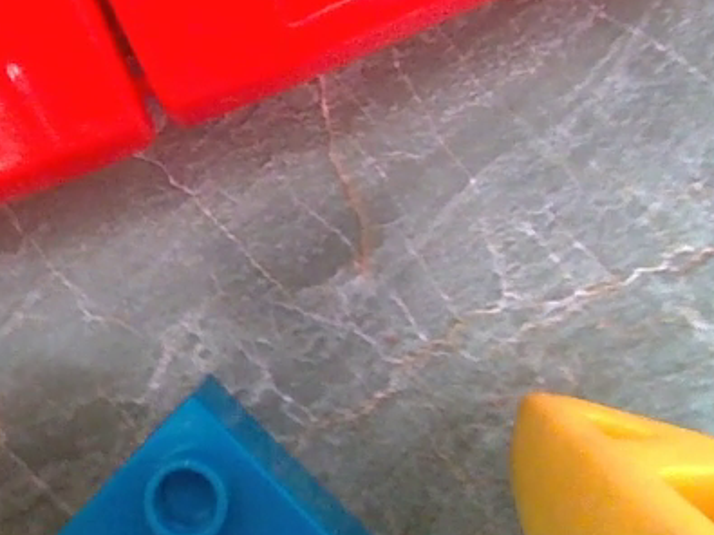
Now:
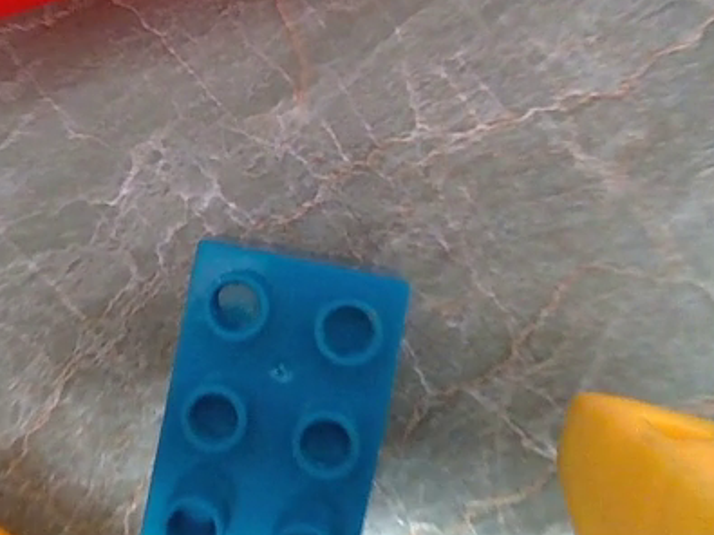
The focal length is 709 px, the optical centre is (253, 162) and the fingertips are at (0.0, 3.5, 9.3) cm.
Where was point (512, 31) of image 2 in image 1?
[605, 179]
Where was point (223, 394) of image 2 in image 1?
out of view
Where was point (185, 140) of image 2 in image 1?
[227, 319]
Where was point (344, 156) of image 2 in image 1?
[420, 334]
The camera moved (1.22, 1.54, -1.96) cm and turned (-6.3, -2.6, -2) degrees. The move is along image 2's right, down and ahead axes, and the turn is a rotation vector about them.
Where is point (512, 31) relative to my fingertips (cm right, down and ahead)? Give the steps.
Same point in image 1: (605, 179)
Lens distortion: small
With the camera's turn undone = (605, 179) rotated by (6.3, 2.6, 2) degrees = (648, 114)
Shift in x = 648 - 512 = 136 px
Pixels from centre = 648 - 253 = 395 px
Depth = (focal length * move right - pixels from centre * move ahead) / shift = (709 * 1.22 - 395 * (-1.96)) / 136 = (864.98 - (-774.2)) / 136 = 1639.18 / 136 = 12.1 cm
Right of the camera = (x - centre x) * depth / focal length = (512 - 253) * 12.1 / 709 = 4.4 cm
Down from the camera = (y - centre y) * depth / focal length = (31 - 162) * 12.1 / 709 = -2.2 cm
From the fingertips = (right, down, depth) - fingertips = (4.4, -2.2, 12.1) - (0.0, 3.5, 9.3) = (4.4, -5.7, 2.8) cm
Between the fingers? no
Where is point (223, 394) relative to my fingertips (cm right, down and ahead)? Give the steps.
Same point in image 1: out of view, so can't triangulate
Depth ~ 10.0 cm
Right of the camera = (x - centre x) * depth / focal length = (223 - 253) * 10.0 / 709 = -0.4 cm
Down from the camera = (y - centre y) * depth / focal length = (394 - 162) * 10.0 / 709 = 3.3 cm
From the fingertips = (right, down, depth) - fingertips = (-0.4, 3.3, 10.0) - (0.0, 3.5, 9.3) = (-0.4, -0.2, 0.7) cm
Between the fingers? maybe
